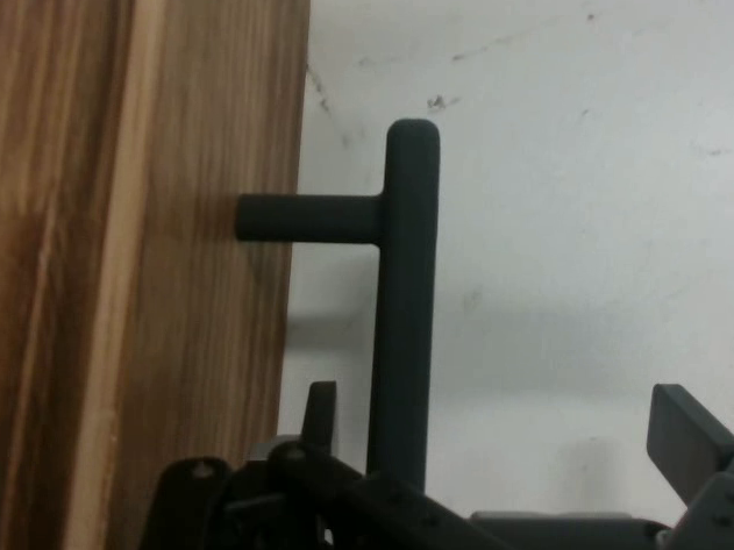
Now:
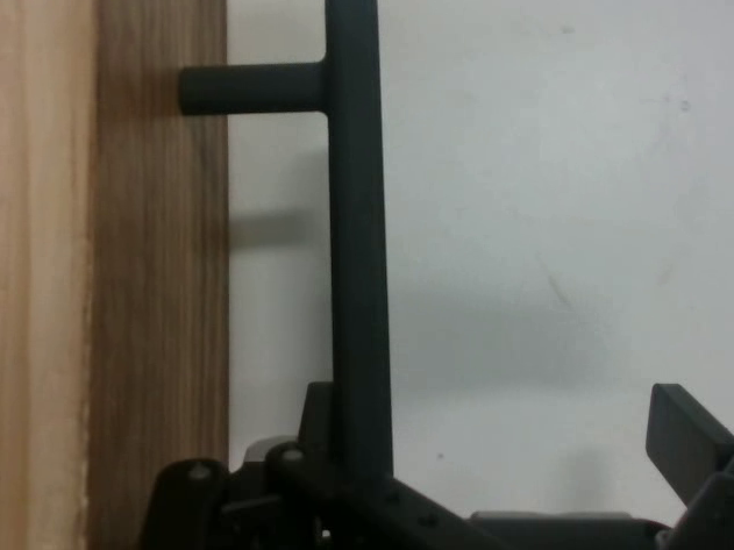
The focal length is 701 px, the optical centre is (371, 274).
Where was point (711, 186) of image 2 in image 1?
out of view
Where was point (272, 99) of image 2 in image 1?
moved
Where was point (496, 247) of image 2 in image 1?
out of view
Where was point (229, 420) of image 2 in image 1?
out of view
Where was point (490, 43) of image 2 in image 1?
out of view
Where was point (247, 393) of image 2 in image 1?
out of view
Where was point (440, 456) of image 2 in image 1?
out of view
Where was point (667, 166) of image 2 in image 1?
out of view
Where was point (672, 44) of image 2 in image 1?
out of view
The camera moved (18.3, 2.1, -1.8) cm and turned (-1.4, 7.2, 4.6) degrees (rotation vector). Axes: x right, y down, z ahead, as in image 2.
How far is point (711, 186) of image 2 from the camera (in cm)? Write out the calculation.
Match in image 1: out of view, so can't triangulate
Depth ≈ 25.3 cm
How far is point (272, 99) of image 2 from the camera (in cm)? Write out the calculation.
Match in image 1: it moved, so can't triangulate
Depth ≈ 16.6 cm
